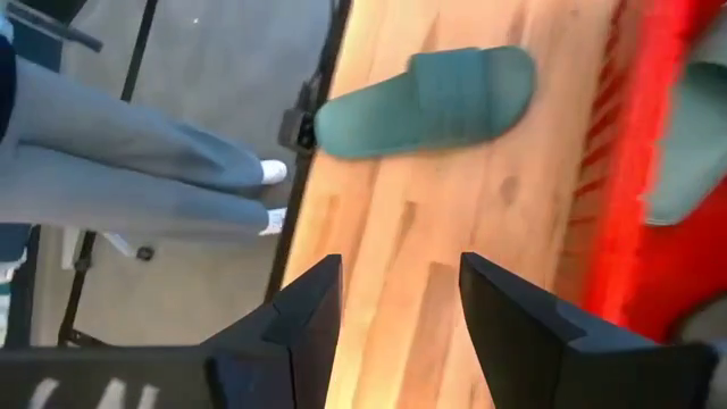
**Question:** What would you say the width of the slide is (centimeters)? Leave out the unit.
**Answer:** 10.1

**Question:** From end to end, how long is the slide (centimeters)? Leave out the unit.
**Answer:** 25.3

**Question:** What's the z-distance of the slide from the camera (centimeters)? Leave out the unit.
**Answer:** 38.5

